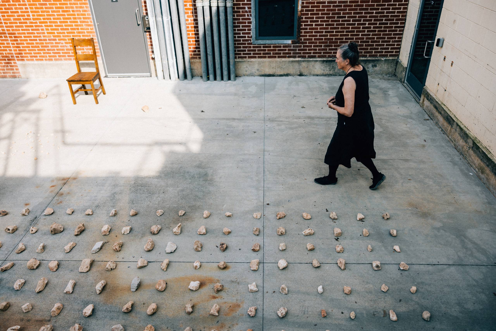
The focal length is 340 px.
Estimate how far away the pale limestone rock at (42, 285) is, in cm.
310.0
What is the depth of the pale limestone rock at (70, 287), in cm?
306.8
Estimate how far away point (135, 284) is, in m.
3.082
